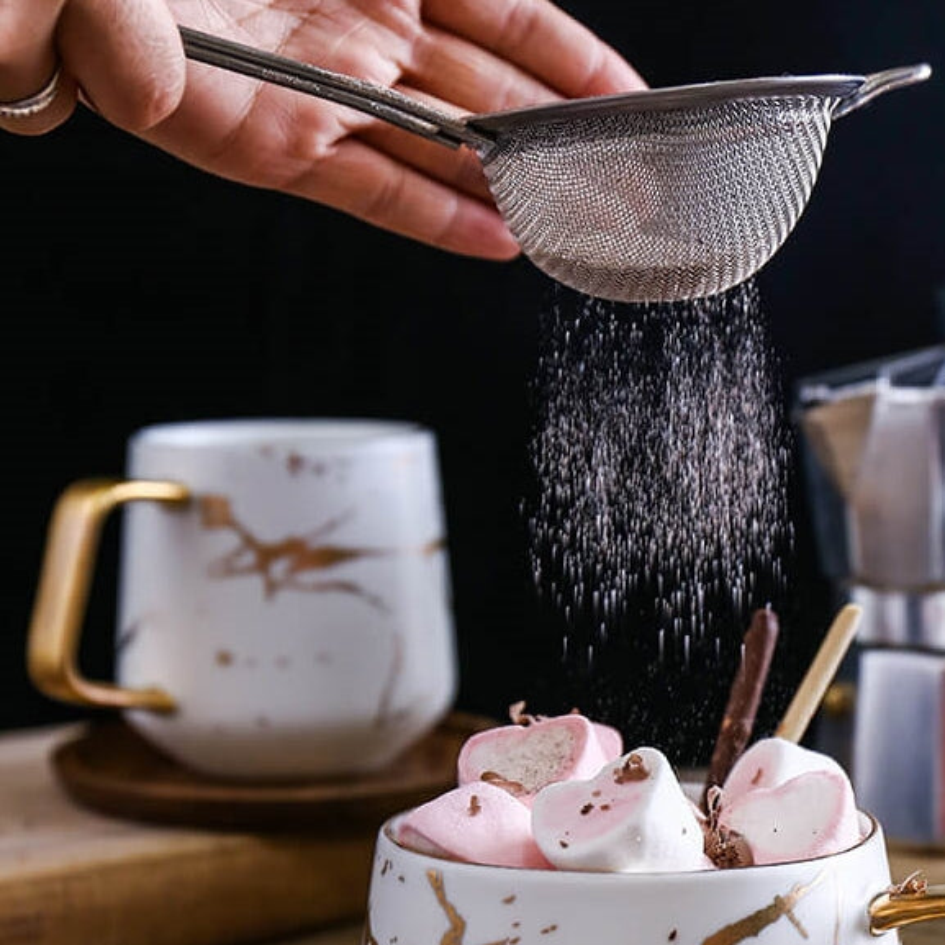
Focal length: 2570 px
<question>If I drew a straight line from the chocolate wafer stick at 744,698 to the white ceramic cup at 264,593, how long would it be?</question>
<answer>They're about 20.2 centimeters apart.</answer>
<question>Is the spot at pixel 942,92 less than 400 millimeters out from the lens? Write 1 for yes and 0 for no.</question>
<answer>0</answer>
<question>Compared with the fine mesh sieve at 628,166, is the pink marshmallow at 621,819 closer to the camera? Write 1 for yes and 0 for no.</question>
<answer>1</answer>
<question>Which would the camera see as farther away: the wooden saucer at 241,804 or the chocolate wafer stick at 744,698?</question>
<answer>The wooden saucer is farther.</answer>
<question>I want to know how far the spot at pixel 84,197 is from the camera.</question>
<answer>About 94.7 centimeters from the camera.</answer>
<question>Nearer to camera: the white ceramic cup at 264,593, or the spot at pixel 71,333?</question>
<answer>The white ceramic cup at 264,593 is nearer the lens.</answer>
